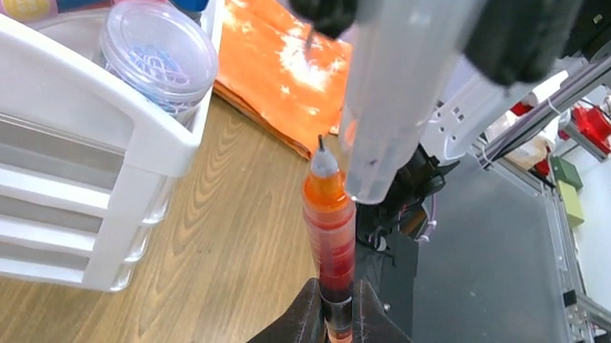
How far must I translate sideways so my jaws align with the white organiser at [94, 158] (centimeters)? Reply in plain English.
For the fingers to line up with the white organiser at [94, 158], the hand should shift 15.2 centimeters to the left.
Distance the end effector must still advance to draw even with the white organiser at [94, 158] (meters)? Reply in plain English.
Looking down the gripper's axis, the fingertips are behind the white organiser at [94, 158] by 0.120 meters.
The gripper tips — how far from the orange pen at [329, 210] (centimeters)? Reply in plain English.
The orange pen at [329, 210] sits 5.9 centimeters from the gripper's fingertips.
